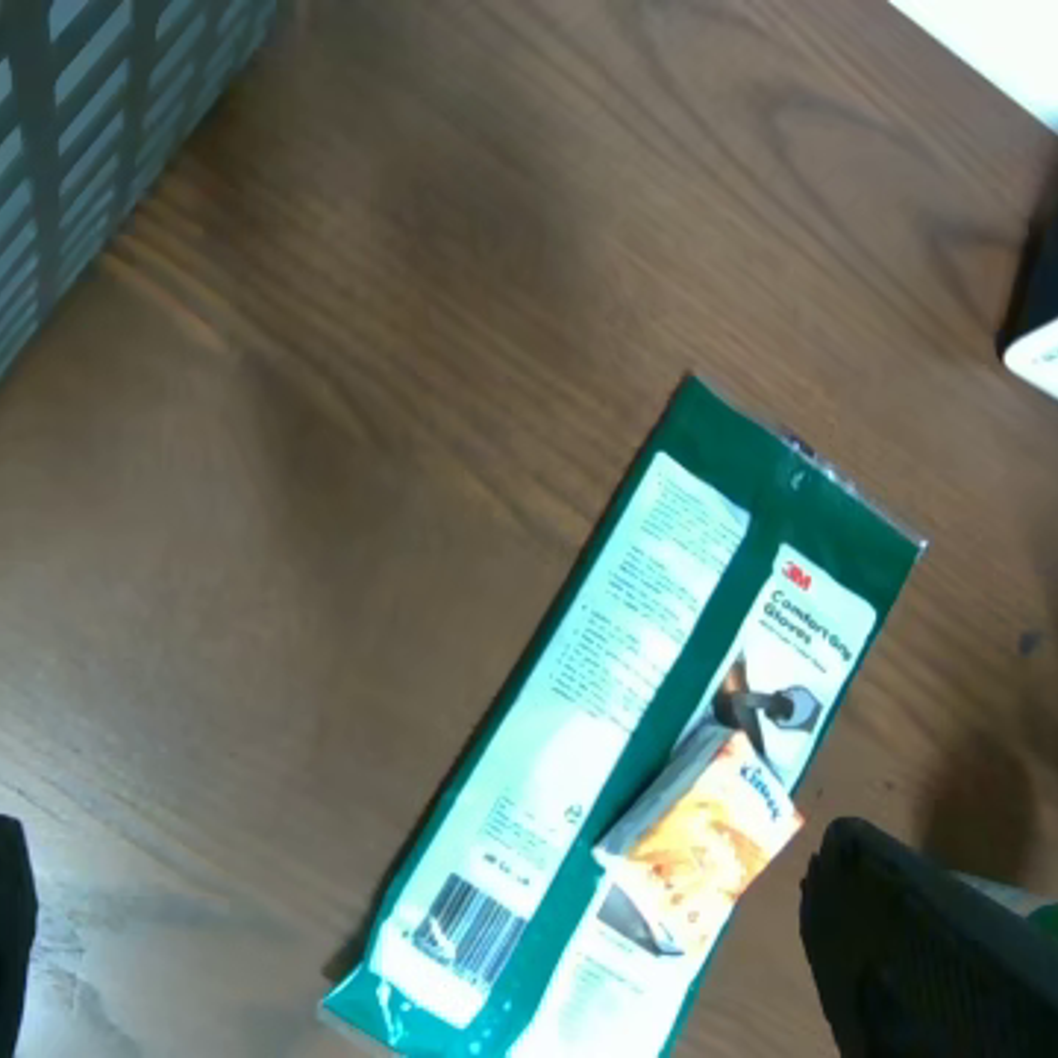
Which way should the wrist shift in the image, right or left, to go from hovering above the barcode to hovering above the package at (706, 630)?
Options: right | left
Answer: right
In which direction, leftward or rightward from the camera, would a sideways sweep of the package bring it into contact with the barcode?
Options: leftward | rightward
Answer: leftward
